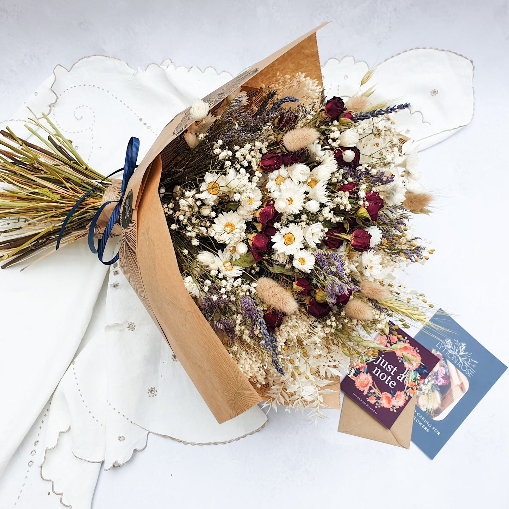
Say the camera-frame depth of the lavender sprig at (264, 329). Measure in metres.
Somewhere near 0.485 m.
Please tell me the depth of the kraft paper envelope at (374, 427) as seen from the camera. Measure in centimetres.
Depth: 68.2 cm.
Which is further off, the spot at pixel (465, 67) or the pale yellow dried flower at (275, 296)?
The spot at pixel (465, 67).
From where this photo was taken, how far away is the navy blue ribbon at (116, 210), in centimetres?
Roughly 54.0 cm.
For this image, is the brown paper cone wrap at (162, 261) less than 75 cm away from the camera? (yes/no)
yes
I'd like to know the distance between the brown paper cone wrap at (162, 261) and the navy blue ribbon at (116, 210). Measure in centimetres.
That's roughly 11.7 cm.
